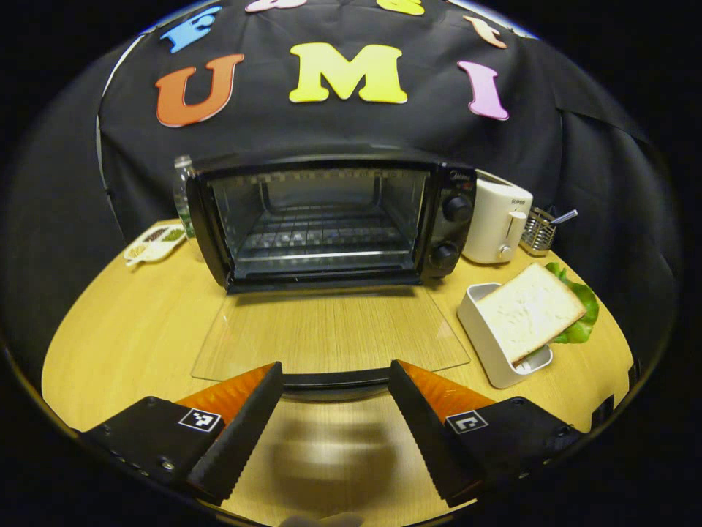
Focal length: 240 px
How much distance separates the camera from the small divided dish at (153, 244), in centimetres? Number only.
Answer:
35.5
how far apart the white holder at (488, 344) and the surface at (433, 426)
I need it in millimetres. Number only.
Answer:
159
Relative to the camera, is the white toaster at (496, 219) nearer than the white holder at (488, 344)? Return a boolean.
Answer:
false
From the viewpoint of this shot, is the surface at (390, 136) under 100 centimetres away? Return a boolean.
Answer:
true
